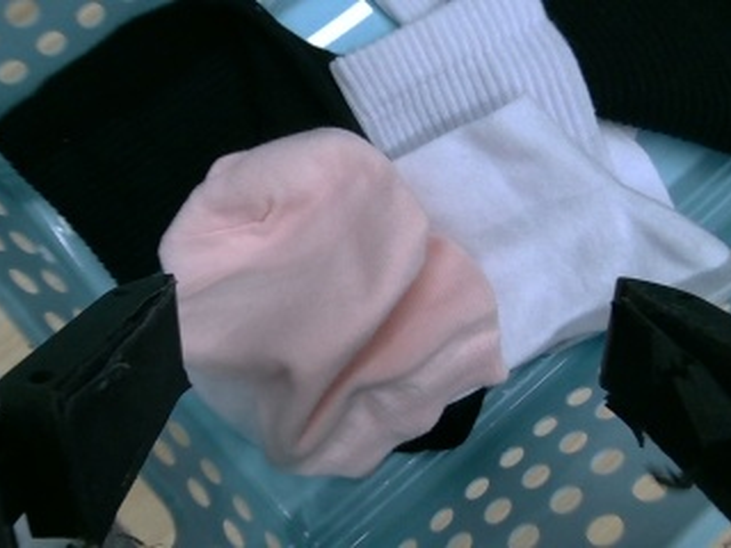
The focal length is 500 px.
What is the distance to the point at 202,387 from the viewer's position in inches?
6.05

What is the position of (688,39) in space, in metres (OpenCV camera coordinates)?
(0.108, -0.078, 0.169)

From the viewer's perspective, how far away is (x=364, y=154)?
14.8 centimetres

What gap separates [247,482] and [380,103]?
135mm

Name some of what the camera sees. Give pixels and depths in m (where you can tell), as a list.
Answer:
- white sock [535,215]: 0.159 m
- black sock [147,126]: 0.164 m
- pink sock [332,297]

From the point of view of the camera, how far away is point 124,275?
16.2 centimetres

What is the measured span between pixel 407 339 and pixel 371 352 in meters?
0.01

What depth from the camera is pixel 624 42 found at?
167mm

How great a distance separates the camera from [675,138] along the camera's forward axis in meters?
0.18

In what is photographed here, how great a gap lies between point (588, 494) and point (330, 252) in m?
0.09

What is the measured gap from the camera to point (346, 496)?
17.5cm

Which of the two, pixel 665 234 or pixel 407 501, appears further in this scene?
pixel 407 501

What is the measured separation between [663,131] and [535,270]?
0.07 meters

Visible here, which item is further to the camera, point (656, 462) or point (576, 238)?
point (576, 238)

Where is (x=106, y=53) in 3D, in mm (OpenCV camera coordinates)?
(-86, -73, 160)

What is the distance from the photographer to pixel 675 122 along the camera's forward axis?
0.17 metres

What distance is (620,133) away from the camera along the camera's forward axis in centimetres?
17.9

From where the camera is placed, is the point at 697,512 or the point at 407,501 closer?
the point at 697,512
